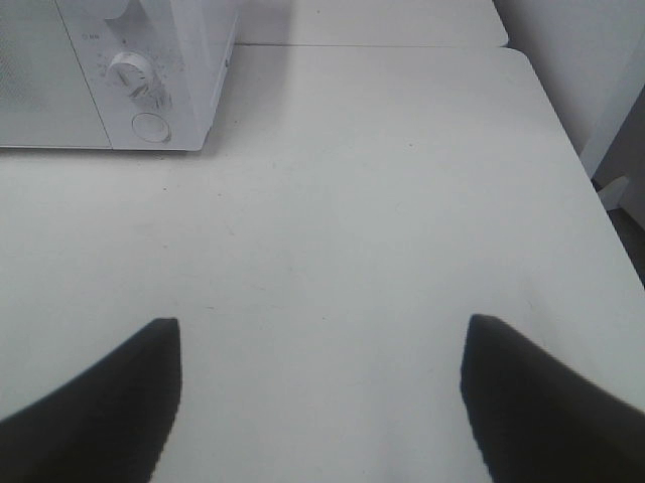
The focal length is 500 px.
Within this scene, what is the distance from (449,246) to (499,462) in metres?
0.36

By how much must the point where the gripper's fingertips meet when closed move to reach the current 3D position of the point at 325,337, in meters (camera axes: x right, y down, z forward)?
(0.002, 0.059, 0.272)

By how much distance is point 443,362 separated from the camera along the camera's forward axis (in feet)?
1.24

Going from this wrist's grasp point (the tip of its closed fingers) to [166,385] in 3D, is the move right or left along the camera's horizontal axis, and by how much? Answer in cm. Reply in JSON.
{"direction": "left", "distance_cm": 3.3}

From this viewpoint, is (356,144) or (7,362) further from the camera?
(356,144)

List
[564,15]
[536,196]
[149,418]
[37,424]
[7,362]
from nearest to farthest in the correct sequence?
[37,424], [149,418], [7,362], [536,196], [564,15]

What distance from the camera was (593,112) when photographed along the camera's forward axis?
1.856ft

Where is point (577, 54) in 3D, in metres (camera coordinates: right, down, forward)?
(0.299, -0.196, 0.596)

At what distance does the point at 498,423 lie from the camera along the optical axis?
4.02 inches

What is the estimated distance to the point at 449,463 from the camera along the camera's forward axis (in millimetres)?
330

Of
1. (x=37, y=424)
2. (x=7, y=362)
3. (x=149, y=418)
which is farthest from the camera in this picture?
(x=7, y=362)

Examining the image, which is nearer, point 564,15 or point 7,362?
point 7,362

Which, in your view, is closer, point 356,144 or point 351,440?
point 351,440

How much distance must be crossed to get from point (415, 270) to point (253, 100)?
305 mm

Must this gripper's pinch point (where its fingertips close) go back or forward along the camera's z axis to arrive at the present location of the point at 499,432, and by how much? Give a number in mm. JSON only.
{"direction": "back", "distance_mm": 19}

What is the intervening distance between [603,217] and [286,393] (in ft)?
1.12

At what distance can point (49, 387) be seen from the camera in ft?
1.20

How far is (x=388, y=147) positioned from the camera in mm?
553

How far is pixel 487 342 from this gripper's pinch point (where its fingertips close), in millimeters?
38

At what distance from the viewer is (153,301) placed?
0.42 m

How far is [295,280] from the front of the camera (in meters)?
0.43

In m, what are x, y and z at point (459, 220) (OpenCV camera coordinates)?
(0.130, -0.001, 0.478)

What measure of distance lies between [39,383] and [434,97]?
1.651ft

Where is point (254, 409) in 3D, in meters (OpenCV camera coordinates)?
(-0.048, 0.132, 0.355)

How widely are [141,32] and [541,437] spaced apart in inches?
17.19

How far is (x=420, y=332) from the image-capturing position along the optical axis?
0.40m

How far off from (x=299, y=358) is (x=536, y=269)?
22.1 centimetres
